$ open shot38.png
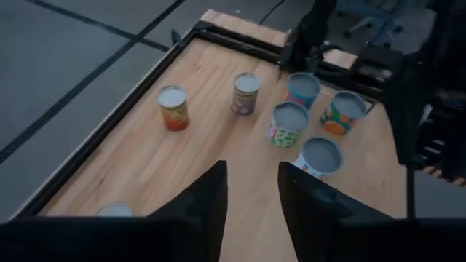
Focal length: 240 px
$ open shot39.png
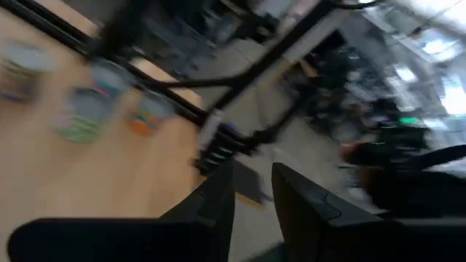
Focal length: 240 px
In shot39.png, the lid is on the left.
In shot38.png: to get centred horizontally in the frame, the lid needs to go left.
